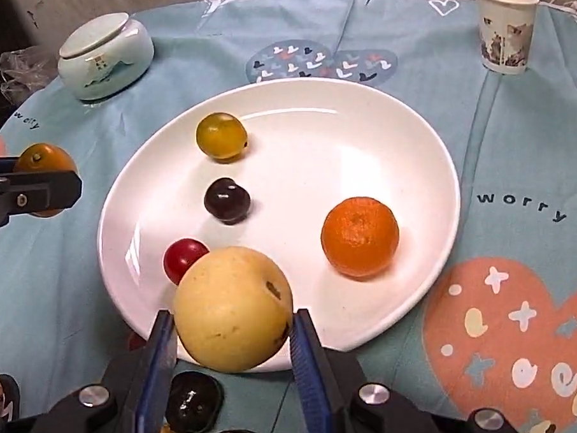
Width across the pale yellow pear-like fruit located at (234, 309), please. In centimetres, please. Roughly 3.6 centimetres.
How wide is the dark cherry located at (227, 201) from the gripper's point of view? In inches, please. It measures about 1.4 inches.
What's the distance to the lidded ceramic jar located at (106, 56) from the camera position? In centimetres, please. 44.1 centimetres, roughly.
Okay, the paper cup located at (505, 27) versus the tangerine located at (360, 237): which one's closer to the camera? Going with the tangerine.
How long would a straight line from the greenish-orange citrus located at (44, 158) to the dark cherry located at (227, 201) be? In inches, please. It comes to 5.2 inches.
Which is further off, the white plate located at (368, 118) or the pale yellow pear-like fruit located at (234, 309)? The white plate lies farther out.
